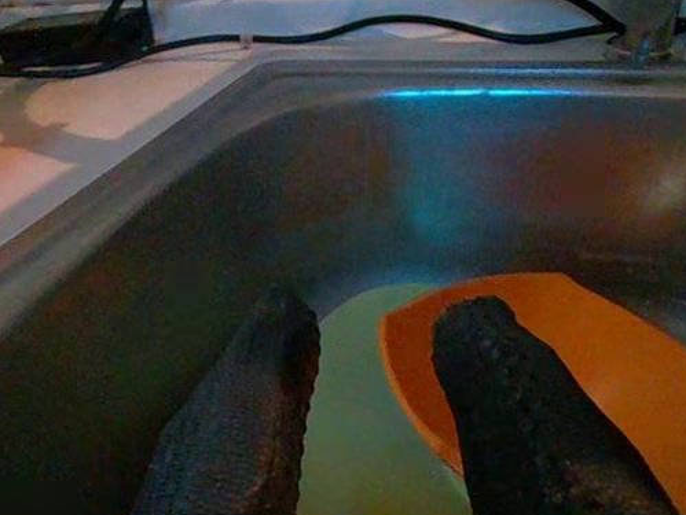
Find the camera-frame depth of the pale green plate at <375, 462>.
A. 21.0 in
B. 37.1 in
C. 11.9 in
C. 11.9 in
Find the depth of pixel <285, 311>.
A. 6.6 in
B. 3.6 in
B. 3.6 in
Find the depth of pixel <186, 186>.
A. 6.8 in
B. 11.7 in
B. 11.7 in
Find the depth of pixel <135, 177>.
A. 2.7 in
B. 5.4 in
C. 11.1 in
C. 11.1 in
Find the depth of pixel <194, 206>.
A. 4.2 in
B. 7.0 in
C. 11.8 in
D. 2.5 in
C. 11.8 in
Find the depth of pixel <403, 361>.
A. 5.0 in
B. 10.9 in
B. 10.9 in
